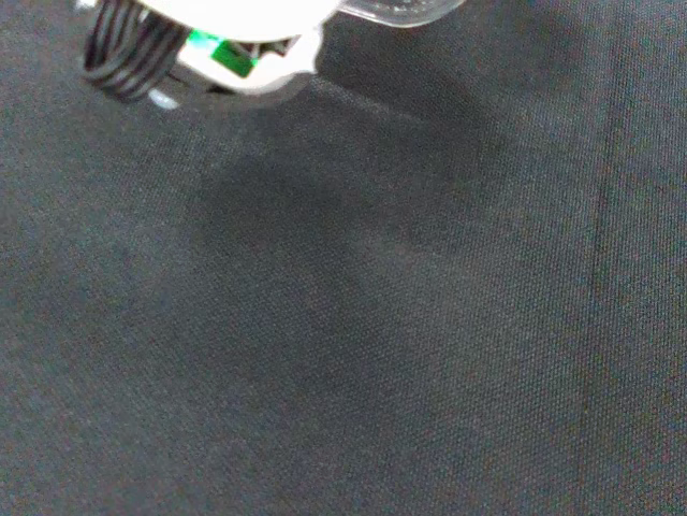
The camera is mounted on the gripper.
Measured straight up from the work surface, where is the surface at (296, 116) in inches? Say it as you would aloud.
zero inches
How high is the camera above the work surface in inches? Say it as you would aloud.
five inches
